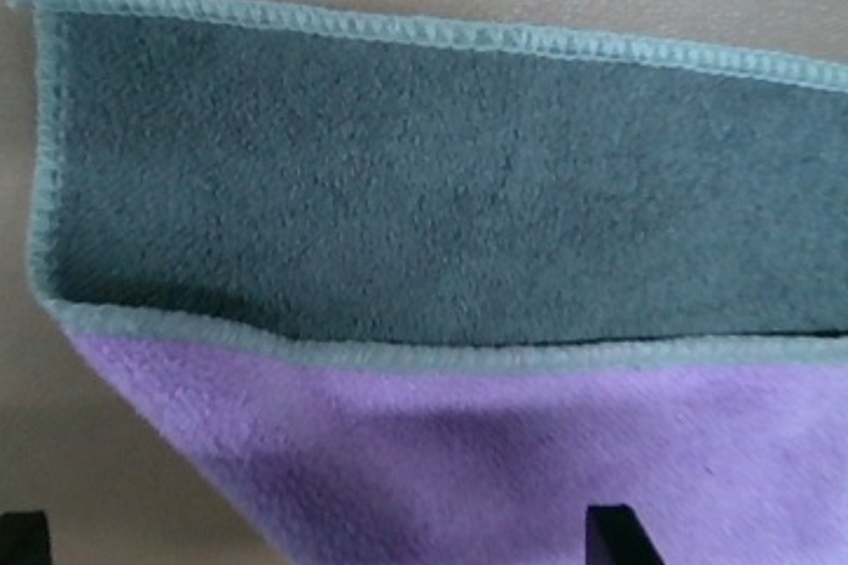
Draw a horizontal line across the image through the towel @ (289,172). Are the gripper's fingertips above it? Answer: no
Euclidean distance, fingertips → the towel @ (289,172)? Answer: 2.6 inches
